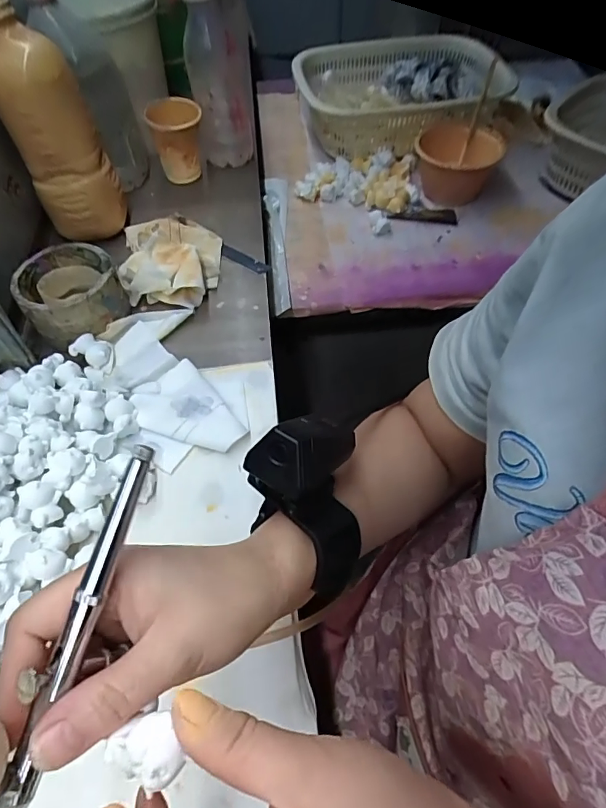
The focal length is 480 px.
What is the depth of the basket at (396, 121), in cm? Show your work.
Edge pixels: (299, 107), (518, 81)
Actual size ≈ 33.6 cm
Apparent size = √((518 - 299)² + (107 - 81)²) = 221 px
Depth = focal length × actual size / apparent size = 480 × 33.6 / 221 = 73.0 cm
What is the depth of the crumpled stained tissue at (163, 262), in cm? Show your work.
Edge pixels: (118, 268), (220, 268)
Actual size ≈ 10.7 cm
Apparent size = 220 - 118 = 102 px
Depth = focal length × actual size / apparent size = 480 × 10.7 / 102 = 50.4 cm
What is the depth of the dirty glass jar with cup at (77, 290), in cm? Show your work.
Edge pixels: (21, 312), (114, 266)
Actual size ≈ 9.6 cm
Apparent size = √((114 - 21)² + (312 - 266)²) = 104 px
Depth = focal length × actual size / apparent size = 480 × 9.6 / 104 = 44.3 cm
